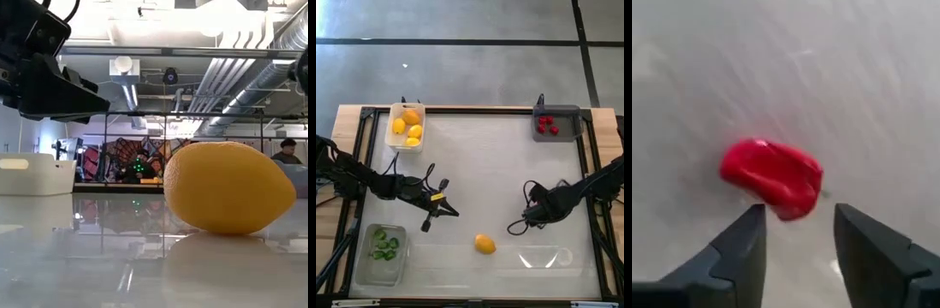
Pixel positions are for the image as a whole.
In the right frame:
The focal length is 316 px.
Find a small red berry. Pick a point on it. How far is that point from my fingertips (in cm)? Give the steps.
Where the fingertips would meet: at (807, 216), depth ≈ 10.9 cm
Small red berry: at (772, 177), depth ≈ 11.0 cm
Ahead = object depth - fingertip depth = 11.0 - 10.9 = 0.1 cm
Right of the fingertips ≈ -1.2 cm
Down from the fingertips ≈ -1.3 cm
Total distance = √(ahead² + right² + down²) = √(0.1² + (-1.2)² + (-1.3)²) = 1.8 cm
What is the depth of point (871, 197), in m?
0.145
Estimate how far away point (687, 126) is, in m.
0.117
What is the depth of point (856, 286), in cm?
8.5
